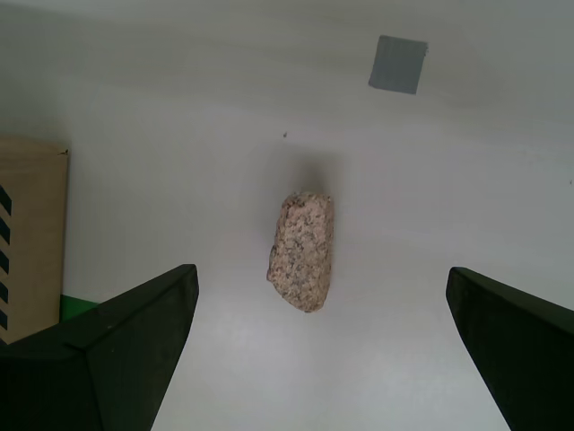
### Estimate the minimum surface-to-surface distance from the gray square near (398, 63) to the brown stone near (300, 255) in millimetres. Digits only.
62

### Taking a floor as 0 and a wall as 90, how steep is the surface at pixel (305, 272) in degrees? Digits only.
40

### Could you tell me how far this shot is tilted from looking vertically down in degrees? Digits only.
12

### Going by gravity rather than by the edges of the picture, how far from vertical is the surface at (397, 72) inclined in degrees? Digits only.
90

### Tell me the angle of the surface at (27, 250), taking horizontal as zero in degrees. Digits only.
88

